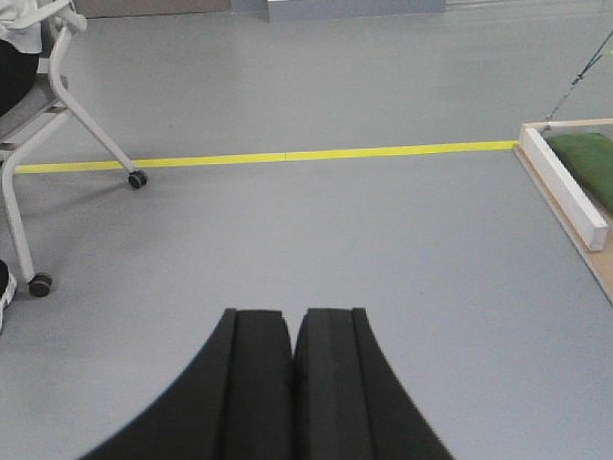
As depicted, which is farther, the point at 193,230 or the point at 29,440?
the point at 193,230

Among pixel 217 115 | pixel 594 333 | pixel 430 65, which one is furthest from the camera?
pixel 430 65

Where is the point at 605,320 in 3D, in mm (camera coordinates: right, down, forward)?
(662, 200, 1251)

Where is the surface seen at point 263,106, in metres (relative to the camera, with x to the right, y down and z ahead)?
(-0.175, -0.500, 2.211)

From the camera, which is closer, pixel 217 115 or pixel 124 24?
pixel 217 115

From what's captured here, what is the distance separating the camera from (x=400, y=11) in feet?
9.967

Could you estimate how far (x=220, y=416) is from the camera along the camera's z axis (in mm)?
92

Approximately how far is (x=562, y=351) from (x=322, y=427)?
1242 millimetres

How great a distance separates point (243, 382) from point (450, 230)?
1482 millimetres

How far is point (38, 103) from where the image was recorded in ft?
4.457

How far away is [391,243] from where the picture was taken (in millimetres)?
1501

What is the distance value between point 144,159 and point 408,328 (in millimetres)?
1150

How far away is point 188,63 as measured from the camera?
2.634 m

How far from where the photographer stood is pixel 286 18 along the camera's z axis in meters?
3.051

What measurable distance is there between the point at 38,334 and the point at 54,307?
85 millimetres

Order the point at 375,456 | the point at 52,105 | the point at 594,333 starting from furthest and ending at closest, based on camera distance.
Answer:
the point at 52,105 → the point at 594,333 → the point at 375,456

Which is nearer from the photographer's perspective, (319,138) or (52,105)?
(52,105)

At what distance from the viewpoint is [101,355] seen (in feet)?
4.112

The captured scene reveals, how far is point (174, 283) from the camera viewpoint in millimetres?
1422

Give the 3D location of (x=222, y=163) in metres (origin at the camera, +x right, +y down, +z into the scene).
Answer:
(-0.290, -0.230, 1.881)

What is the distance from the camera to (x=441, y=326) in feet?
4.142

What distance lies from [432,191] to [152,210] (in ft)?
2.825

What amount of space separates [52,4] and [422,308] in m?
1.130
